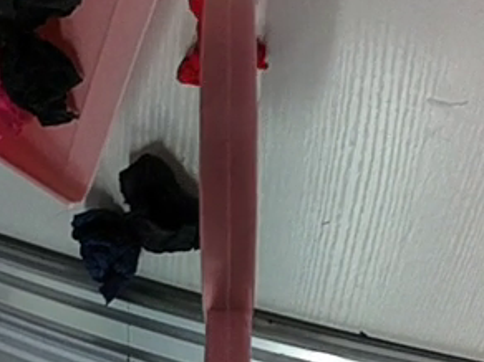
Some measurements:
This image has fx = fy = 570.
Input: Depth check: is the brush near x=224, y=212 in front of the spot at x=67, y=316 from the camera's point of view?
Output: yes
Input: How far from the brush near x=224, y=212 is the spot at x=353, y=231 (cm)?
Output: 20.8 cm
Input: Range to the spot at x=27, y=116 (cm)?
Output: 24.9 cm
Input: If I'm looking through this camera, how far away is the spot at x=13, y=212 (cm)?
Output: 35.7 cm
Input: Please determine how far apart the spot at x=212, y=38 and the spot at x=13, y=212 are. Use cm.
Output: 29.3 cm
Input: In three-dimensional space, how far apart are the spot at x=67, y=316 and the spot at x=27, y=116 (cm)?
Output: 17.1 cm
